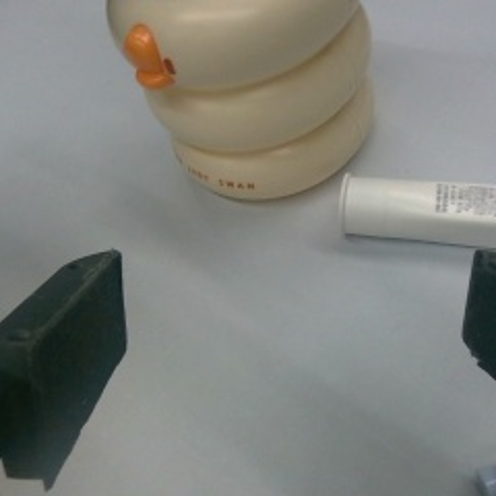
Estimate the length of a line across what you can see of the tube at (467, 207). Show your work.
True size ~ 2.3 cm
Endpoints: (466, 244), (469, 184)
Size in the image = sqrt((469 - 466)**2 + (244 - 184)**2) = 60 px
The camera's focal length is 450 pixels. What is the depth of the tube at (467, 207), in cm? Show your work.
Depth = focal length * true size / size in the image = 450 * 2.3 / 60 = 17.2 cm
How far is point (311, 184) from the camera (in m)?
0.205
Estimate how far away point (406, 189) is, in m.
0.174
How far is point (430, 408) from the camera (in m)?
0.151
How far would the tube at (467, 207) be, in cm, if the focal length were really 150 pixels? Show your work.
Depth = focal length * true size / size in the image = 150 * 2.3 / 60 = 5.8 cm
